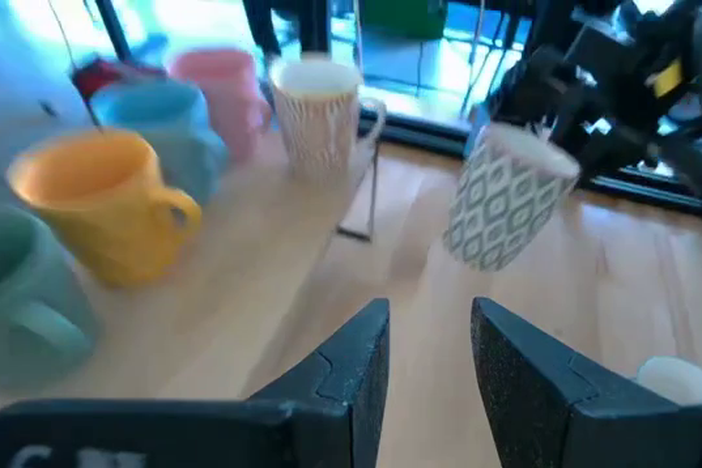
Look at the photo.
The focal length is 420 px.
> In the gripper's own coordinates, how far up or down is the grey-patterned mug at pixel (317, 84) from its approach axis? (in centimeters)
up by 6 centimeters
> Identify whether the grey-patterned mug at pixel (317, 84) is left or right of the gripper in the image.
left
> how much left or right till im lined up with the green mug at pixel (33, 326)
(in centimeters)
left by 21 centimeters
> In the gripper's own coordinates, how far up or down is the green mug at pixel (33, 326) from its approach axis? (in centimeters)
down by 7 centimeters
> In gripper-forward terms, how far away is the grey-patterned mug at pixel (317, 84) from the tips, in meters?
0.33 meters
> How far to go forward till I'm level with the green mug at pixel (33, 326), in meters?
0.11 meters
